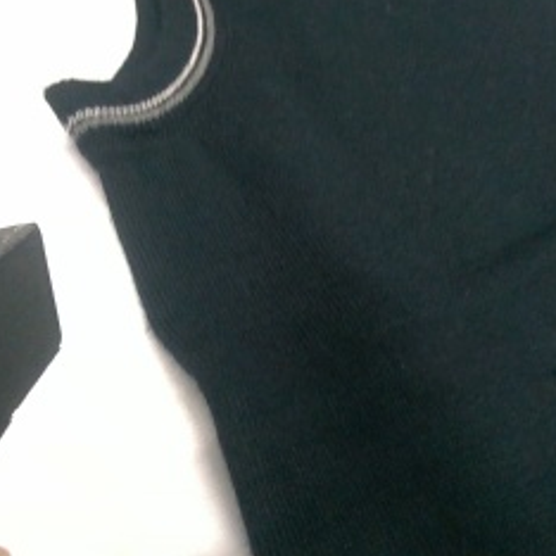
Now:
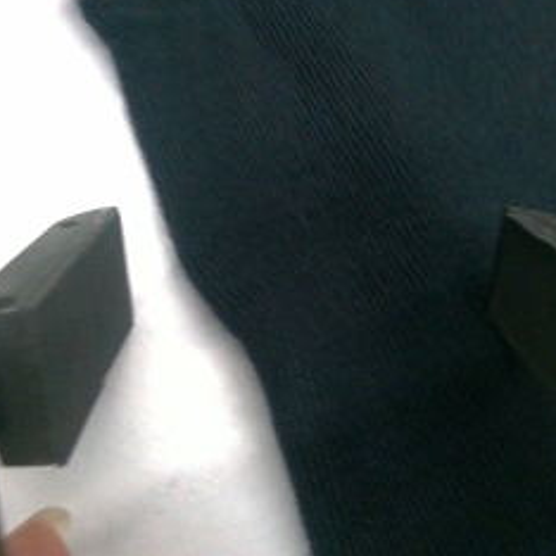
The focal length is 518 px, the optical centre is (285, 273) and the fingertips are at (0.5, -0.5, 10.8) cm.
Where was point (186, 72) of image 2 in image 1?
[151, 183]
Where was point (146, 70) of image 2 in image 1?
[125, 186]
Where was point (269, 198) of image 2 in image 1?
[219, 272]
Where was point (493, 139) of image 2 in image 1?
[401, 216]
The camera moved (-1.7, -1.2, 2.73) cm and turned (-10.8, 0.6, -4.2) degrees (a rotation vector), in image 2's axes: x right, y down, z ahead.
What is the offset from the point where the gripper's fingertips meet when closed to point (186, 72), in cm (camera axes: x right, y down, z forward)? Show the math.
Match in image 1: (151, 183)
Lens distortion: small
Without the rotation = (151, 183) rotated by (10.8, -0.6, 4.2) degrees = (149, 67)
Disparity in x = 149 − 186 = -37 px
Pixels from centre = 149 − 285 = -136 px
Depth = (focal length × move right − pixels from centre × move ahead) ÷ disparity = (518 × (-1.7) − (-136) × 2.73) ÷ (-37) = (-880.6 − (-371.28)) ÷ (-37) = -509.32 ÷ (-37) = 13.8 cm
Right of the camera = (x − centre x) × depth ÷ focal length = (186 − 285) × 13.8 ÷ 518 = -2.6 cm
Down from the camera = (y − centre y) × depth ÷ focal length = (72 − 273) × 13.8 ÷ 518 = -5.4 cm
Offset = (right, down, depth) − fingertips = (-2.6, -5.4, 13.8) − (0.5, -0.5, 10.8) = (-3.1, -4.9, 3.0) cm
Between the fingers? no
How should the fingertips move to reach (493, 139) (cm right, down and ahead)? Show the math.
Match in image 1: (401, 216)
Lens distortion: small
Without the rotation = (401, 216) rotated by (10.8, -0.6, 4.2) degrees = (407, 123)
Disparity in x = 407 − 493 = -86 px
Pixels from centre = 407 − 285 = 122 px
Depth = (focal length × move right − pixels from centre × move ahead) ÷ disparity = (518 × (-1.7) − 122 × 2.73) ÷ (-86) = (-880.6 − 333.06) ÷ (-86) = -1213.66 ÷ (-86) = 14.1 cm
Right of the camera = (x − centre x) × depth ÷ focal length = (493 − 285) × 14.1 ÷ 518 = 5.7 cm
Down from the camera = (y − centre y) × depth ÷ focal length = (139 − 273) × 14.1 ÷ 518 = -3.6 cm
Offset = (right, down, depth) − fingertips = (5.7, -3.6, 14.1) − (0.5, -0.5, 10.8) = (5.2, -3.1, 3.3) cm
Between the fingers? no
